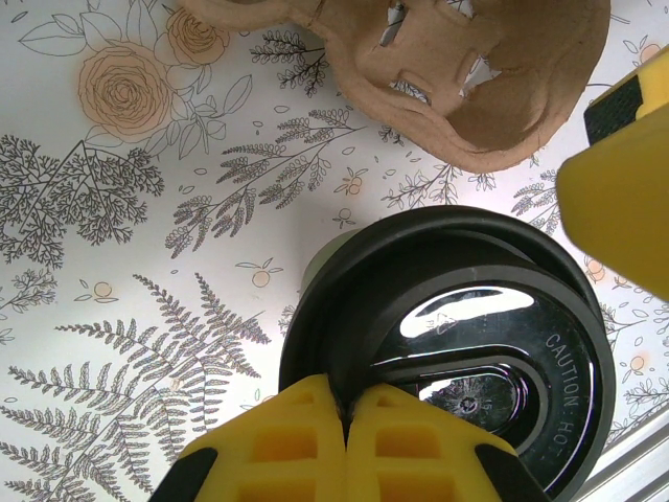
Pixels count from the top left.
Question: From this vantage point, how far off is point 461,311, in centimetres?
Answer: 8.9 centimetres.

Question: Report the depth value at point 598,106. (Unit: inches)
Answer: 4.7 inches.

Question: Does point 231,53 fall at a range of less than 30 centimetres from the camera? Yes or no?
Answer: Yes.

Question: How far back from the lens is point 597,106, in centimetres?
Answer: 11.9 centimetres.

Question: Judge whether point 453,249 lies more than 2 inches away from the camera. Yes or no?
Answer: Yes.

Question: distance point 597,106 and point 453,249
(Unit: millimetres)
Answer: 72 millimetres.

